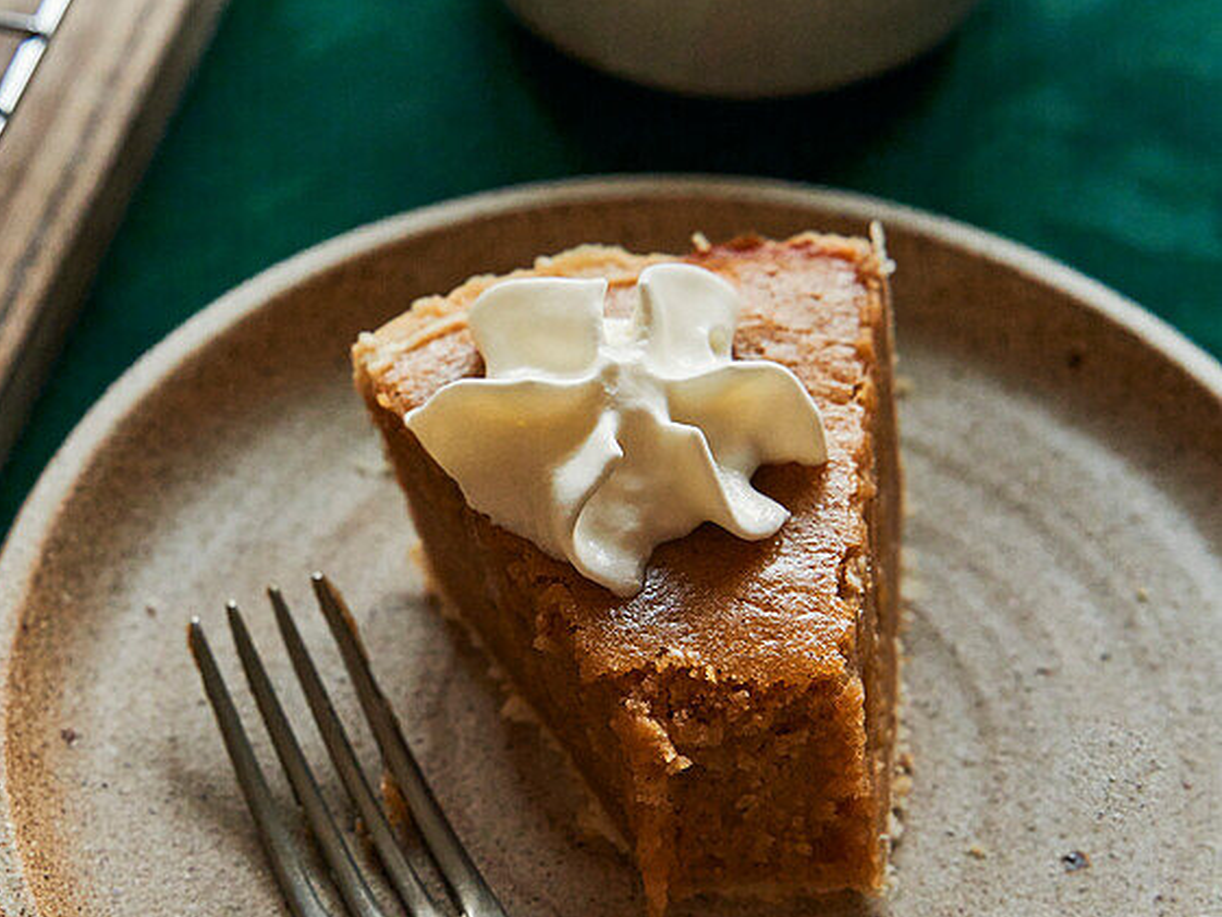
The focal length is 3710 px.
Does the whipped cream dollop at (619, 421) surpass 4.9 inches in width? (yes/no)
no
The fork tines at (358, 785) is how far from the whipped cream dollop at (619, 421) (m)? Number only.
0.06
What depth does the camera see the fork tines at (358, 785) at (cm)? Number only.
47
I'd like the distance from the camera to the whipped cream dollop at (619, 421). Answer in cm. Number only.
46
